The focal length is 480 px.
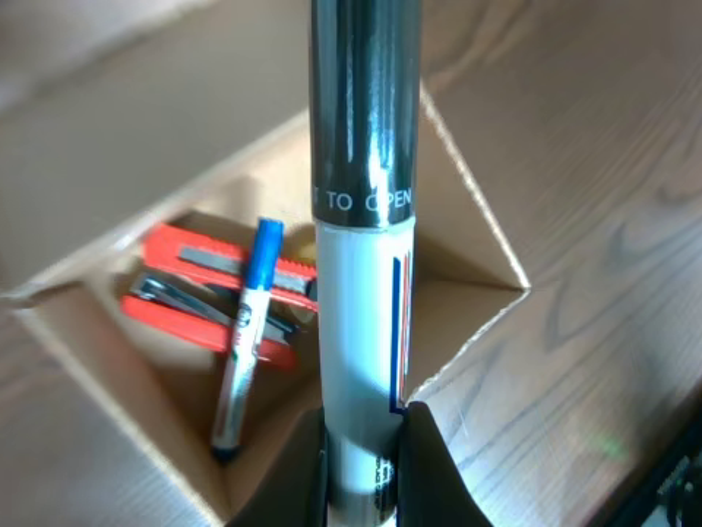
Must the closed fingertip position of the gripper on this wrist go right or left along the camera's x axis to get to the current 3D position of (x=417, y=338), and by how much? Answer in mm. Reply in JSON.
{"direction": "right", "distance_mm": 39}

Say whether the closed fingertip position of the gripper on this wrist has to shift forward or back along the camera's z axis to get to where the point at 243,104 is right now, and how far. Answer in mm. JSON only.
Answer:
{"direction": "forward", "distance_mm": 113}

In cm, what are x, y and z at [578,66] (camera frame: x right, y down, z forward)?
(18.4, -15.9, 38.1)

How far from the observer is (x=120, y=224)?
0.177 metres

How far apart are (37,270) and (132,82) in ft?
0.383

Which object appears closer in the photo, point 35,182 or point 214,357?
point 35,182

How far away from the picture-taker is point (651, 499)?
41.4 cm

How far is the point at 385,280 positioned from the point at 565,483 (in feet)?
1.359

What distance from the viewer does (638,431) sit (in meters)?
0.427

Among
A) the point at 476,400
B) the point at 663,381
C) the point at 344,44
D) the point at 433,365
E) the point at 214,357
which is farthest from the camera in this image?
the point at 663,381

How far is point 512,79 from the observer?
0.359 meters

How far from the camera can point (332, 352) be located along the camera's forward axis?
77 mm

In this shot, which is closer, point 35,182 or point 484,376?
point 35,182

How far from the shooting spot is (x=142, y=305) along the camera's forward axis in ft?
0.829

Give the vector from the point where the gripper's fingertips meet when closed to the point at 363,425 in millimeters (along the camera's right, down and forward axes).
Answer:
(3, -7, -16)

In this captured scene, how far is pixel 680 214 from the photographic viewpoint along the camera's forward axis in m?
0.432

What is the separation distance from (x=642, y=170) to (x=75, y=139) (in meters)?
0.429

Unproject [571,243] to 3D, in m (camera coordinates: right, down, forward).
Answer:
(0.180, -0.016, 0.386)

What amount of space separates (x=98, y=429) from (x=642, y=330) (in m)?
0.434

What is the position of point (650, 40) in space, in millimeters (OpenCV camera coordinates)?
(260, -194, 408)

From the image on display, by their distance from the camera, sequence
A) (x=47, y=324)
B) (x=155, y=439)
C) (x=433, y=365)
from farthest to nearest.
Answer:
(x=433, y=365)
(x=155, y=439)
(x=47, y=324)

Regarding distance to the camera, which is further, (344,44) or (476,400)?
(476,400)

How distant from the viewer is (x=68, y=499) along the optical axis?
26.6 cm

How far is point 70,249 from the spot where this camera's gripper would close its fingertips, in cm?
13.4

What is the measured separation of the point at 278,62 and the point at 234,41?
38 millimetres

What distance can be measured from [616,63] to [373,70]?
0.425m

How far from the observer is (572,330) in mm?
392
